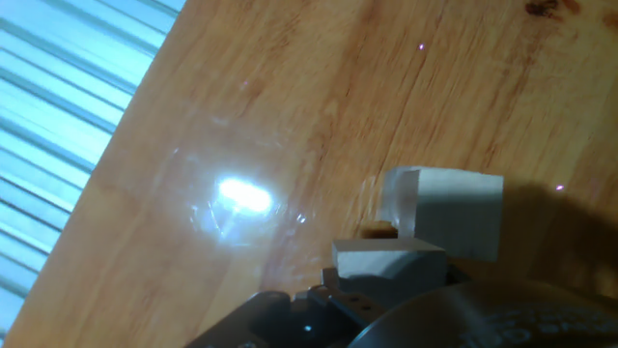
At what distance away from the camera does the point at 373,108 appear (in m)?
0.454

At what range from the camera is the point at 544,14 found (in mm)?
467

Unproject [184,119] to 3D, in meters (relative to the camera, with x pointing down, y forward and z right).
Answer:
(-0.058, 0.449, -0.134)

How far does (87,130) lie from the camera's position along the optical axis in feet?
1.467

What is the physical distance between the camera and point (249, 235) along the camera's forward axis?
0.442 m

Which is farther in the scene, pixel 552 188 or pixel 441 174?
pixel 552 188

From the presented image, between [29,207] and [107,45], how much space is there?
7.16 inches

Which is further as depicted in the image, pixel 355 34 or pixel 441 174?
pixel 355 34

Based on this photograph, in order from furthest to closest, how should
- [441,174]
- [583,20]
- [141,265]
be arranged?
[583,20] > [141,265] > [441,174]

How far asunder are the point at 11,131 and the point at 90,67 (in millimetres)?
103

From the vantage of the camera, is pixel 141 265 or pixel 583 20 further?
pixel 583 20

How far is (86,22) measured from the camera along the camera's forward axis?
45.4 cm

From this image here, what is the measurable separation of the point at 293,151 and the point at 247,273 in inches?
5.17

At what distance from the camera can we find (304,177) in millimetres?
448

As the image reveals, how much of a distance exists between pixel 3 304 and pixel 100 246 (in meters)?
0.113

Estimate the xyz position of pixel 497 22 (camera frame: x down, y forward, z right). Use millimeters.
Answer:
(-162, 464, 193)

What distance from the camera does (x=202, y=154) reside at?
17.60 inches

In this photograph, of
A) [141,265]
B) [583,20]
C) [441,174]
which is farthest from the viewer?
[583,20]

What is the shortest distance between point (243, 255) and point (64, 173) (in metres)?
0.200

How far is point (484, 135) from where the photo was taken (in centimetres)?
45.4

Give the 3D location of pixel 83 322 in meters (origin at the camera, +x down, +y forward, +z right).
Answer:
(0.144, 0.433, -0.229)

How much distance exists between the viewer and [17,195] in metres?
0.442

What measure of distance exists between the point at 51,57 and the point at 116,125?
98 millimetres
